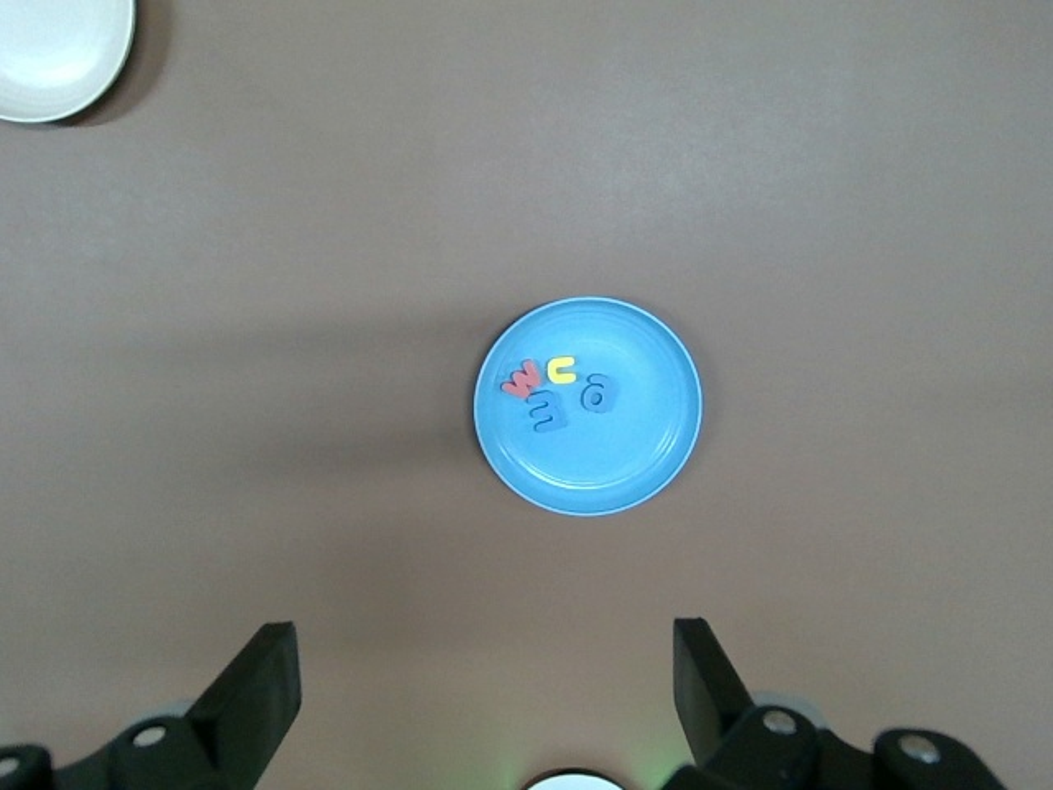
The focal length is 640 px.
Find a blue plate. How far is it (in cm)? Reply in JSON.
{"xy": [586, 387], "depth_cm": 56.6}
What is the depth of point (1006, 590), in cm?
61.0
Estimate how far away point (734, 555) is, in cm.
60.9
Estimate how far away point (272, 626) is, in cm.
14.8
